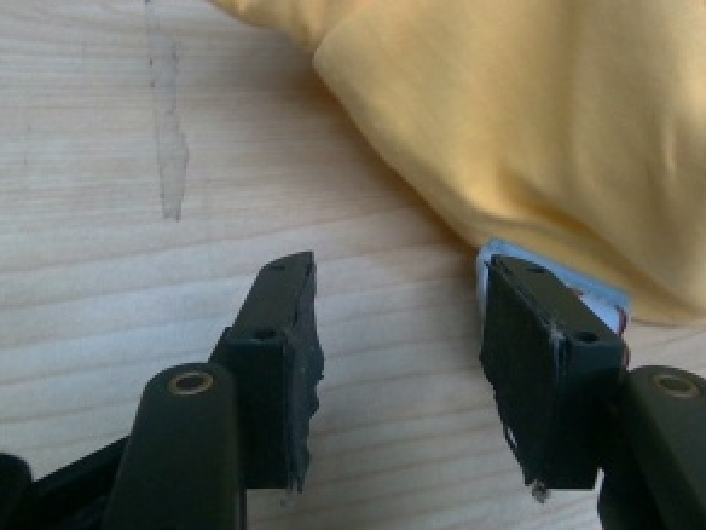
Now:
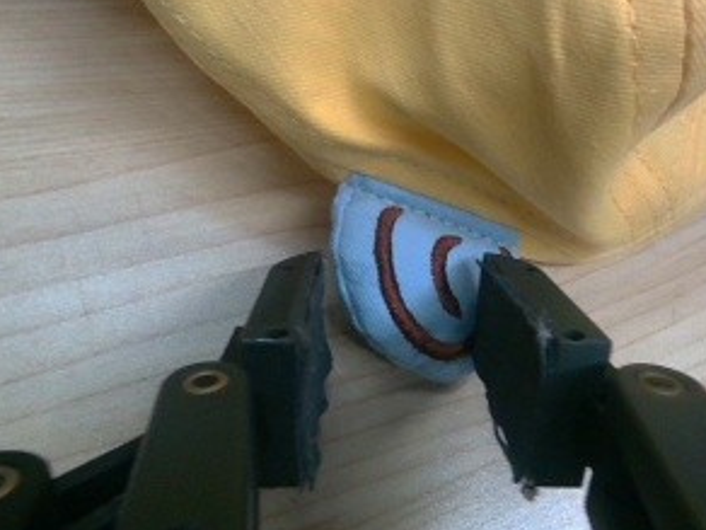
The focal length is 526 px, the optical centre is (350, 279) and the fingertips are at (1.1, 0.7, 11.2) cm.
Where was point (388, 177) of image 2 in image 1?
[521, 243]
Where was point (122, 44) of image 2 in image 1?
[310, 124]
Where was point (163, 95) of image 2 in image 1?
[342, 165]
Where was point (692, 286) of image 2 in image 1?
out of view
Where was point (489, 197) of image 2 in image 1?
[606, 264]
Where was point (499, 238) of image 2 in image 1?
[613, 299]
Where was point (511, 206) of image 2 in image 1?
[625, 273]
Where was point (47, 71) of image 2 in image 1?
[255, 143]
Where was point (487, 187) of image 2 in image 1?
[605, 257]
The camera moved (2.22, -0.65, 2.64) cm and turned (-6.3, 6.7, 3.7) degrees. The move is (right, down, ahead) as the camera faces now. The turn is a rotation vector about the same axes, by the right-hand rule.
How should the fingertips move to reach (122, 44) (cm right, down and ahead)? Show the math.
In image 1: (310, 124)
Lens distortion: small
Corrected for the turn = (310, 124) rotated by (6.3, -6.7, -3.7) degrees = (232, 61)
Disparity in x = 232 − 122 = 110 px
Pixels from centre = 232 − 350 = -118 px
Depth = (focal length × move right − pixels from centre × move ahead) ÷ disparity = (526 × 2.22 − (-118) × 2.64) ÷ 110 = (1167.72 − (-311.52)) ÷ 110 = 1479.24 ÷ 110 = 13.4 cm
Right of the camera = (x − centre x) × depth ÷ focal length = (122 − 350) × 13.4 ÷ 526 = -5.8 cm
Down from the camera = (y − centre y) × depth ÷ focal length = (44 − 279) × 13.4 ÷ 526 = -6.0 cm
Offset = (right, down, depth) − fingertips = (-5.8, -6.0, 13.4) − (1.1, 0.7, 11.2) = (-6.9, -6.7, 2.2) cm
Is that point where the fingertips would close? no
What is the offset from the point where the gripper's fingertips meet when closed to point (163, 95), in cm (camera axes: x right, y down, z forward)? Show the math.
In image 1: (342, 165)
Lens distortion: small
Corrected for the turn = (342, 165) rotated by (6.3, -6.7, -3.7) degrees = (269, 104)
Disparity in x = 269 − 163 = 106 px
Pixels from centre = 269 − 350 = -81 px
Depth = (focal length × move right − pixels from centre × move ahead) ÷ disparity = (526 × 2.22 − (-81) × 2.64) ÷ 106 = (1167.72 − (-213.84)) ÷ 106 = 1381.56 ÷ 106 = 13.0 cm
Right of the camera = (x − centre x) × depth ÷ focal length = (163 − 350) × 13.0 ÷ 526 = -4.6 cm
Down from the camera = (y − centre y) × depth ÷ focal length = (95 − 279) × 13.0 ÷ 526 = -4.5 cm
Offset = (right, down, depth) − fingertips = (-4.6, -4.5, 13.0) − (1.1, 0.7, 11.2) = (-5.7, -5.2, 1.8) cm
Is that point where the fingertips would close? no
